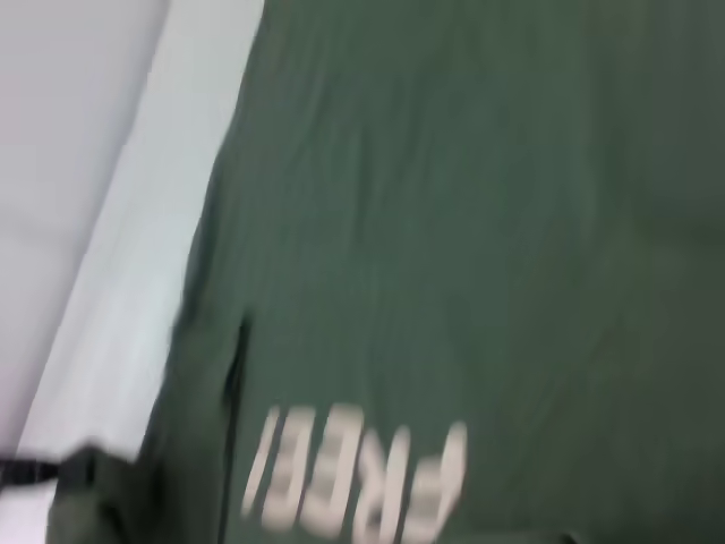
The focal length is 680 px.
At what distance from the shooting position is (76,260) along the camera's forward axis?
0.866m

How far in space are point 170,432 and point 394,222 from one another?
0.838 ft

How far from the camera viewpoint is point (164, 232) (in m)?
0.666

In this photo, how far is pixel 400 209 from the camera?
15.68 inches

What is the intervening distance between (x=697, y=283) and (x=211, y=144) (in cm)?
49.2

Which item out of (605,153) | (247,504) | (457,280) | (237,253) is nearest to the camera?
(605,153)

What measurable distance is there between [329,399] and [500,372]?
12.2cm

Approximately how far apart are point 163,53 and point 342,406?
622mm

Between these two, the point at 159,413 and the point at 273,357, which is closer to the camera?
the point at 273,357

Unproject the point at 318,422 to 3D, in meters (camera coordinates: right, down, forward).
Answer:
(-0.029, 0.084, 0.394)

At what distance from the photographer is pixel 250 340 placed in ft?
1.575

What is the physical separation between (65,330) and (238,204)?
38.2 cm

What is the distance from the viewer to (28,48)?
0.819m

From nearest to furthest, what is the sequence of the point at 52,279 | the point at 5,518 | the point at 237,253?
1. the point at 237,253
2. the point at 5,518
3. the point at 52,279

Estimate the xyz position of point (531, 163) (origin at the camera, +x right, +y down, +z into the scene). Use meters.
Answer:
(0.078, -0.054, 0.332)

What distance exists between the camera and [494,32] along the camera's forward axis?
38.2 centimetres

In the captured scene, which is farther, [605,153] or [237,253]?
[237,253]

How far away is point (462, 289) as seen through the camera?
1.118ft

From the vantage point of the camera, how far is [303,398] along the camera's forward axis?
0.412m

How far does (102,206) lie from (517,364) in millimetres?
687

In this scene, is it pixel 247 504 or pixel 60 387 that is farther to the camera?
pixel 60 387

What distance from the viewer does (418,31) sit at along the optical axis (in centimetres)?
44.0

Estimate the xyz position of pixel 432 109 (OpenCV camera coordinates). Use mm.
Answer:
(37, -97, 404)
